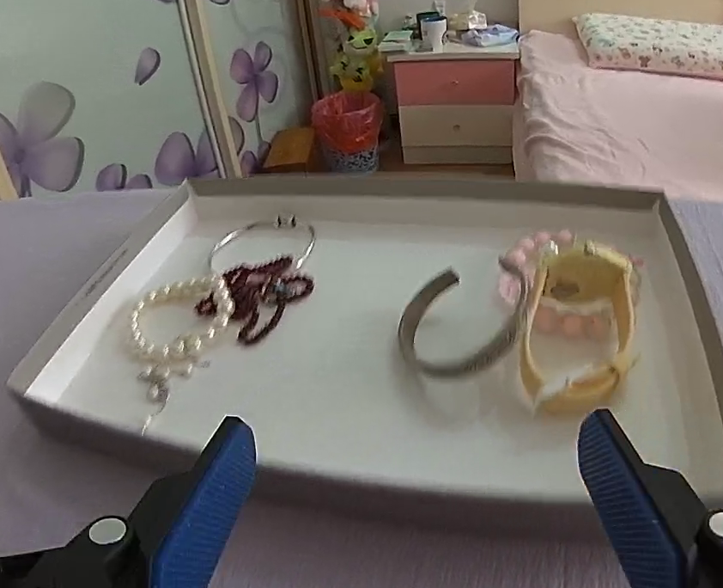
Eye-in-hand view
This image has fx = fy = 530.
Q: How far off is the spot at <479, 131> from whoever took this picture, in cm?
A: 188.5 centimetres.
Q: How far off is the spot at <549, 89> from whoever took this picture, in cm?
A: 137.3 centimetres.
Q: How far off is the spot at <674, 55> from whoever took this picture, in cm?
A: 136.0 centimetres.
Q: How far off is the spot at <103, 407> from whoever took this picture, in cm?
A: 25.3 centimetres.
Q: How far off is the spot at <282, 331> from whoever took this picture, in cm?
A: 28.0 centimetres.
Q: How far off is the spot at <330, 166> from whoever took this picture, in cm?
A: 196.8 centimetres.
